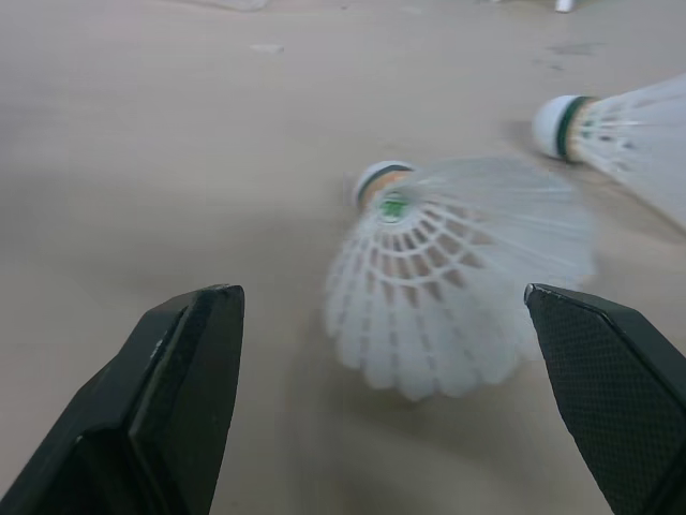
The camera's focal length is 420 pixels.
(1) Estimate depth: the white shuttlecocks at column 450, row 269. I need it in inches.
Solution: 5.7 inches
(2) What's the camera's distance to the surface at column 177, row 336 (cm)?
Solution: 6.8 centimetres
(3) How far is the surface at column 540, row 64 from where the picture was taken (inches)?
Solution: 10.8 inches
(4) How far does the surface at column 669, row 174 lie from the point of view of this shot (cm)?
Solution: 15.8 centimetres
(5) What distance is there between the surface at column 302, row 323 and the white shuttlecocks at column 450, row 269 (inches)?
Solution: 2.1 inches
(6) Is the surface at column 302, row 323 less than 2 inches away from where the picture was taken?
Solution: nope
